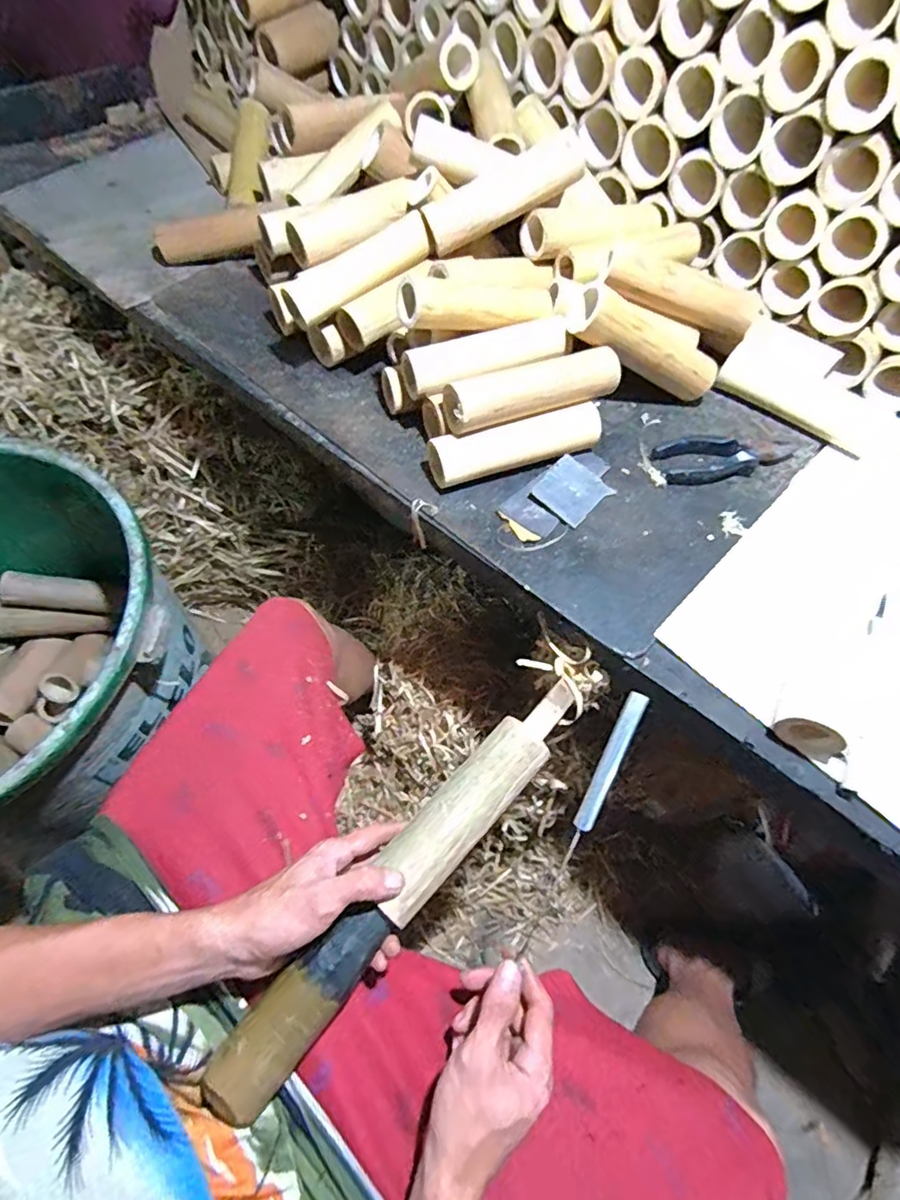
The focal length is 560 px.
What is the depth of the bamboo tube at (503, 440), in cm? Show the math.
Opposite edges: (429, 467), (600, 419)
Actual size across the view ≈ 18.4 cm
Apparent size = √((600 - 429)² + (467 - 419)²) = 178 px
Depth = focal length · actual size / apparent size = 560 · 18.4 / 178 = 57.9 cm
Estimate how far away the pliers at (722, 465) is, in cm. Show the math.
Opposite edges: (648, 457), (792, 457)
Actual size across the view ≈ 15.3 cm
Apparent size = 792 - 648 = 144 px
Depth = focal length · actual size / apparent size = 560 · 15.3 / 144 = 59.5 cm
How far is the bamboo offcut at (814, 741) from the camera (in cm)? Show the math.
Opposite edges: (775, 722), (842, 756)
Actual size across the view ≈ 5.9 cm
Apparent size = √((842 - 775)² + (756 - 722)²) = 75 px
Depth = focal length · actual size / apparent size = 560 · 5.9 / 75 = 44.1 cm
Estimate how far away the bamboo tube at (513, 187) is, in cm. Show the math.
Opposite edges: (426, 233), (582, 149)
Actual size across the view ≈ 19.8 cm
Apparent size = √((582 - 426)² + (233 - 149)²) = 177 px
Depth = focal length · actual size / apparent size = 560 · 19.8 / 177 = 62.6 cm
